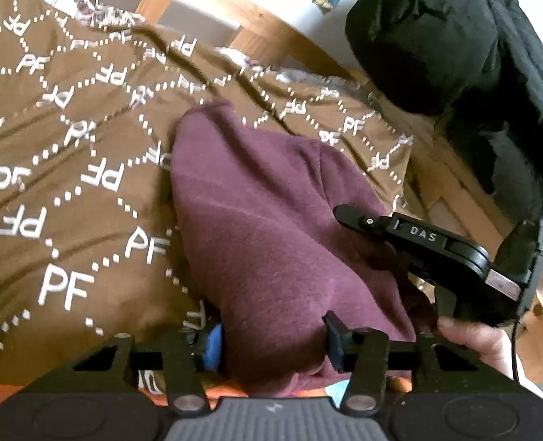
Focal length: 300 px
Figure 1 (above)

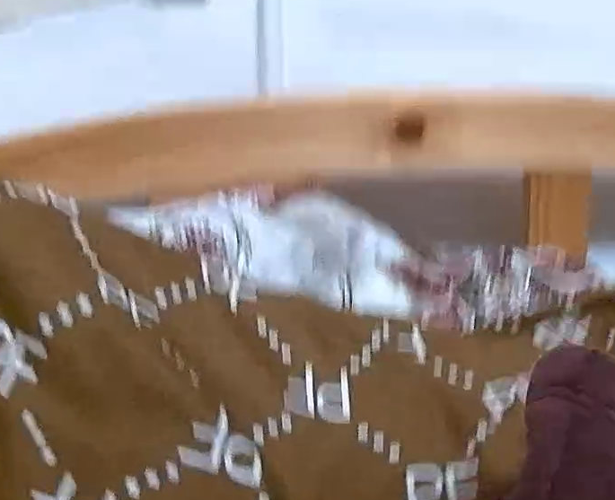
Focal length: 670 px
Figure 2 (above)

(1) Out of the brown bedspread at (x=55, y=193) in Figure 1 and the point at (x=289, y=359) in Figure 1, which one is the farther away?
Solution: The brown bedspread at (x=55, y=193) in Figure 1
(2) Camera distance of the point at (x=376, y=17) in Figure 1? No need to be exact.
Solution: 13 inches
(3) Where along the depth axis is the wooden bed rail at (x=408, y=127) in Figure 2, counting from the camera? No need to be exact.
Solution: 17 inches
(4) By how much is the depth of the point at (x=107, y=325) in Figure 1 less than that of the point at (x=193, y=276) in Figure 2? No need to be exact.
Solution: 7 inches
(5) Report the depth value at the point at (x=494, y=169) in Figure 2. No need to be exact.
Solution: 18 inches
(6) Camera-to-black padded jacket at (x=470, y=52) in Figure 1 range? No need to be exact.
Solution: 12 inches
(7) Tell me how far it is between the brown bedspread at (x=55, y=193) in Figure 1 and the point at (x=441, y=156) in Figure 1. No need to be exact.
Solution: 25 inches
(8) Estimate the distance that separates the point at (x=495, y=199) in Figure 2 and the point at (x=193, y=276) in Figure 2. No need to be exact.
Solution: 9 inches
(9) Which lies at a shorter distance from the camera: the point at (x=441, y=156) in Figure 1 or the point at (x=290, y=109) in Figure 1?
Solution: The point at (x=290, y=109) in Figure 1
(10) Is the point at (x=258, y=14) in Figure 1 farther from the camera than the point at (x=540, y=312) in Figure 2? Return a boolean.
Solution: True
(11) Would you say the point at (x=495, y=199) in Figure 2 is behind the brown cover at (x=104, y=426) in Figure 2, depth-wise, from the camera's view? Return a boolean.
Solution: True
